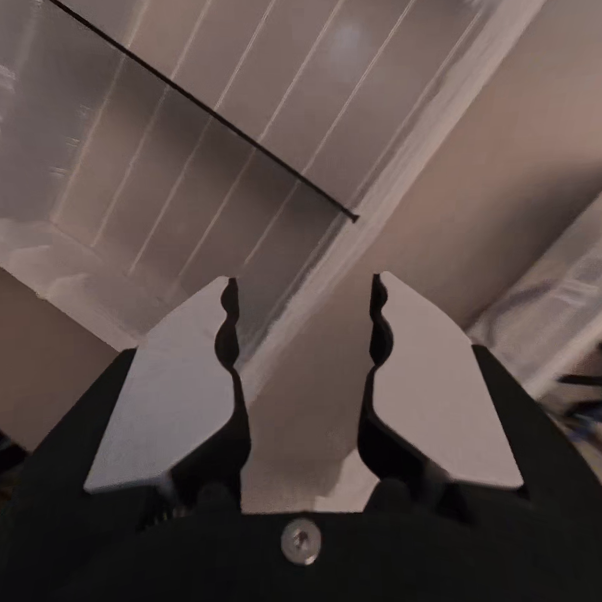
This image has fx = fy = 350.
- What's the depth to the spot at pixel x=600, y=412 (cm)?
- 18.6 cm
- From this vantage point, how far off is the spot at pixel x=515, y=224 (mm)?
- 206 mm
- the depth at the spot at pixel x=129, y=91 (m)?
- 0.231 m
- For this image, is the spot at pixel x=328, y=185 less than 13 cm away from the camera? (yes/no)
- no
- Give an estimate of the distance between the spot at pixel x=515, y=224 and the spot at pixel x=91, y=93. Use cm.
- 28.6 cm
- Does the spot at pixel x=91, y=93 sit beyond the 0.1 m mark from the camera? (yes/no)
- yes
